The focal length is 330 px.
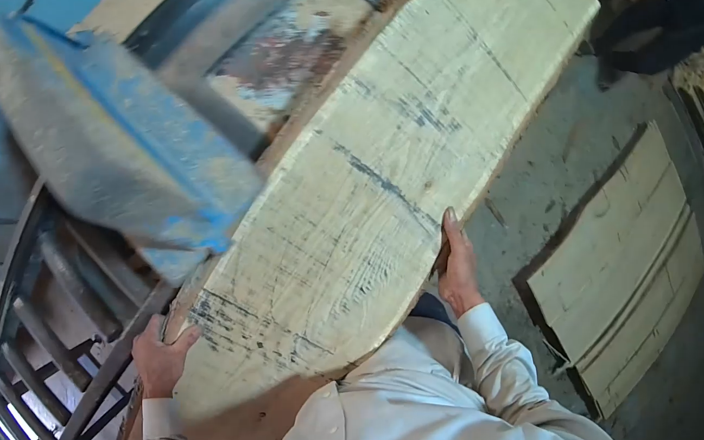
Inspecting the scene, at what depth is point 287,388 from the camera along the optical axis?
52.8cm

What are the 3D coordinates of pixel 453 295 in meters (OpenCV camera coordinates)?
(0.160, 0.115, 0.496)

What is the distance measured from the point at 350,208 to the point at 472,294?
22.7 cm

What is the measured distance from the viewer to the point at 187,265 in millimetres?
364

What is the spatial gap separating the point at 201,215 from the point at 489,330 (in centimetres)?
42.3

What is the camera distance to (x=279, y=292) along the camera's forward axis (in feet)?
1.549

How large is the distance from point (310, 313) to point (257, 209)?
7.36 inches

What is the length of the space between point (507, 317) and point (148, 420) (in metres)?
1.569

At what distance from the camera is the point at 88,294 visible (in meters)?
0.510

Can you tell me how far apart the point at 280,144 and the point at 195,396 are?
18.01 inches

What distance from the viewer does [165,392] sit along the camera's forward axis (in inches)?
15.88

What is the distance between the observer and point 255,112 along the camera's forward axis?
53.2 centimetres

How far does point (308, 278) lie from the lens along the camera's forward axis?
18.88 inches

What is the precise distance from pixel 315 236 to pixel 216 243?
0.152 metres

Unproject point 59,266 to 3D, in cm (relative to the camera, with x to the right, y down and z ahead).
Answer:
(-62.6, 7.8, 50.4)

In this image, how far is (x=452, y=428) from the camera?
24.8cm

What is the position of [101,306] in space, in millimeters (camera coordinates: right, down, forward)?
(-514, 163, 525)

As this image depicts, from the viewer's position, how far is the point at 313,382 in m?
0.536
